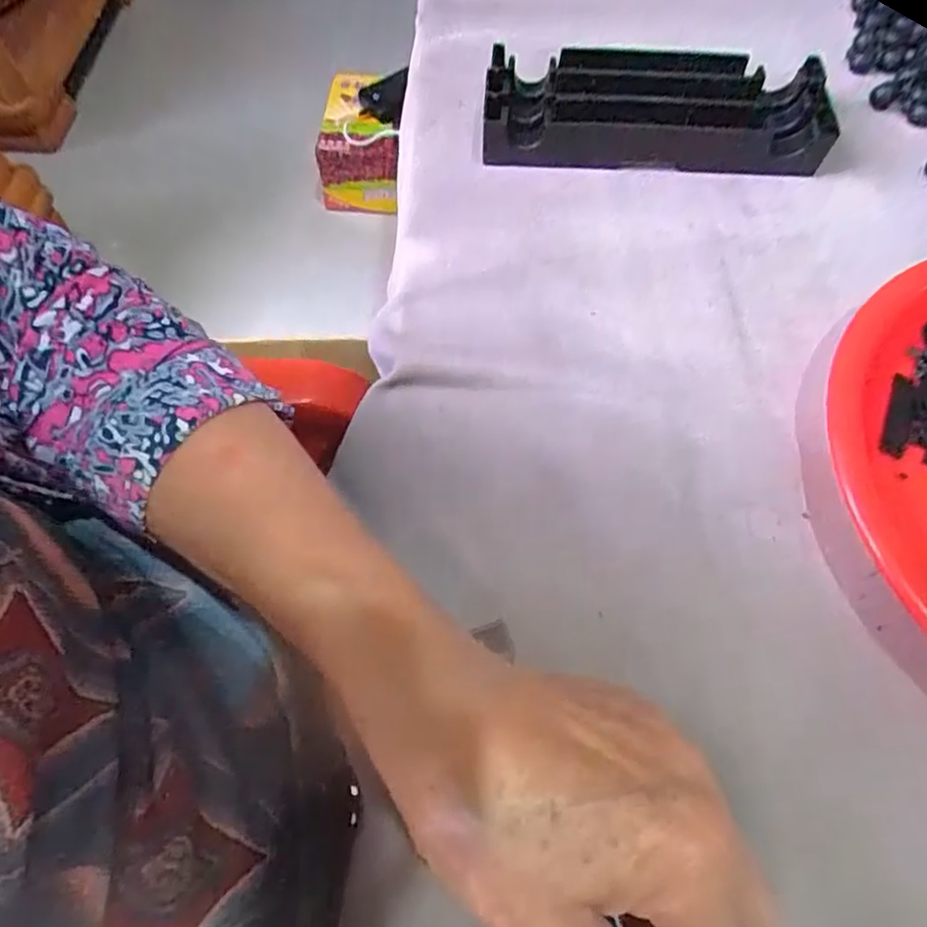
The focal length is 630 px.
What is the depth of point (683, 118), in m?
0.358
